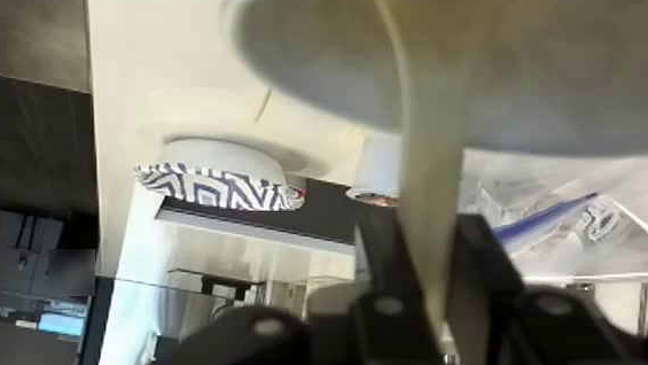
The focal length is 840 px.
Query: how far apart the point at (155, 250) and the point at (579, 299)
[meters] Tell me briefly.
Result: Around 2.34 m.
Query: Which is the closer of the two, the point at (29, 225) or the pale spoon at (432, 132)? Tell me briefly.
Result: the pale spoon at (432, 132)
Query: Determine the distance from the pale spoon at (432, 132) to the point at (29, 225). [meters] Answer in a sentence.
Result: They're about 7.65 m apart.
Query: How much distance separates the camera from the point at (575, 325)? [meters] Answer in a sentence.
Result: I'd estimate 0.12 m.
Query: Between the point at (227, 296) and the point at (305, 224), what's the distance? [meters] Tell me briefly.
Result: About 1.27 m apart.
